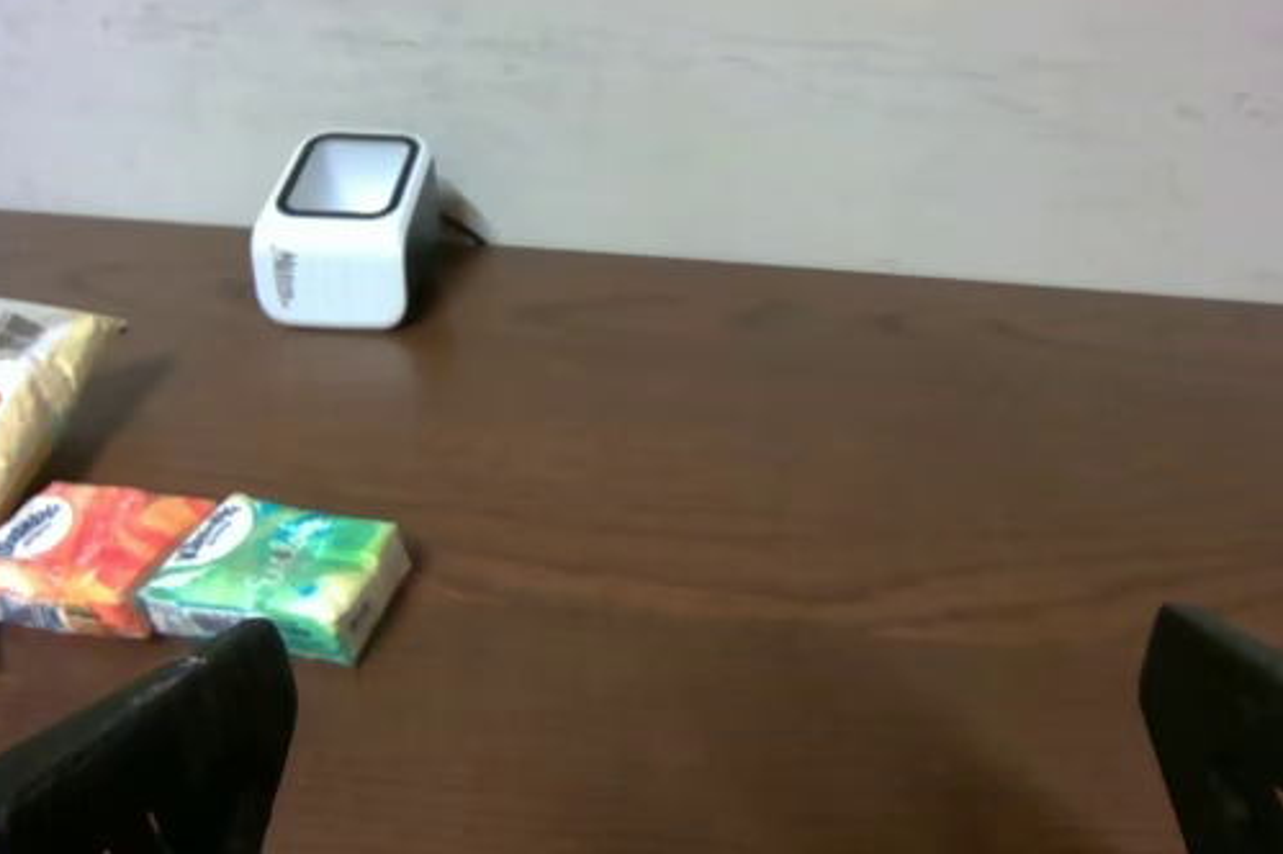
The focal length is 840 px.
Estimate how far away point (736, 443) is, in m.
0.415
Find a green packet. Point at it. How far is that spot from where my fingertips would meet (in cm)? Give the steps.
Where the fingertips would meet: pixel (700, 694), depth ≈ 9.5 cm
Green packet: pixel (294, 567), depth ≈ 28.7 cm
Ahead = object depth - fingertip depth = 28.7 - 9.5 = 19.2 cm
Right of the fingertips ≈ -14.1 cm
Down from the fingertips ≈ 2.7 cm
Distance = √(ahead² + right² + down²) = √(19.2² + (-14.1)² + 2.7²) = 24.0 cm
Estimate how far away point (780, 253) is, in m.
0.593
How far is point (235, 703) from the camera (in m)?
0.082
